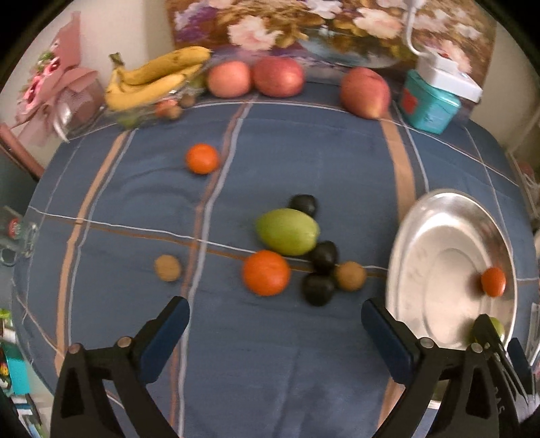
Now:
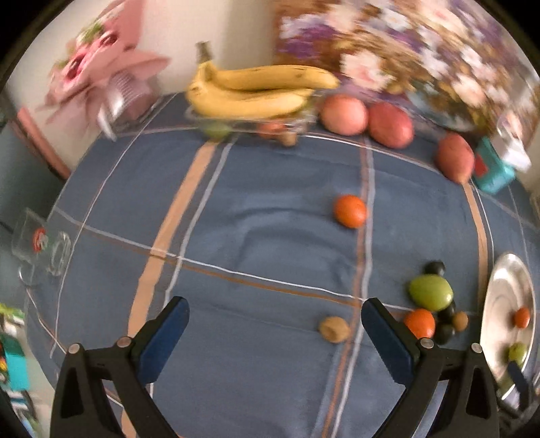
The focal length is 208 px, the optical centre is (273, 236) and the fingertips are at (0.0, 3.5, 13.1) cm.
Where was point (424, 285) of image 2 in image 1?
[270, 221]
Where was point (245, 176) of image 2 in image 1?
[138, 150]
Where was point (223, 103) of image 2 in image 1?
[125, 97]
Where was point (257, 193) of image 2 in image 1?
[141, 161]
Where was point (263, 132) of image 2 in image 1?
[152, 112]
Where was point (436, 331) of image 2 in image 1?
[300, 283]
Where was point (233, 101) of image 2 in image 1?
[132, 94]
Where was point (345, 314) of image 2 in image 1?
[182, 254]
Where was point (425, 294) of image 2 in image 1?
[272, 232]
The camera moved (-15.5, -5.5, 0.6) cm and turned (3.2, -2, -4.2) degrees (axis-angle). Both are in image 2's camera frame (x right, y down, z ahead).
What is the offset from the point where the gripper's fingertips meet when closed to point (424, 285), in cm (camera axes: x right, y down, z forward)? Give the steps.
Same point in image 1: (270, 221)
Lens distortion: too large to triangulate
Depth by eye ≈ 16.7 cm
Right of the camera ≈ 15.5 cm
Down from the camera ≈ 5.0 cm
Offset = (right, down, depth) - fingertips = (15.5, 5.0, 16.7) - (0.0, 3.5, 13.1) = (15.5, 1.5, 3.6) cm
Between the fingers? no
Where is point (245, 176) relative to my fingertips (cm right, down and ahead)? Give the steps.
Same point in image 1: (138, 150)
Lens distortion: too large to triangulate
Depth by eye ≈ 25.9 cm
Right of the camera ≈ -3.5 cm
Down from the camera ≈ -7.7 cm
Offset = (right, down, depth) - fingertips = (-3.5, -7.7, 25.9) - (0.0, 3.5, 13.1) = (-3.5, -11.2, 12.8) cm
Between the fingers? no
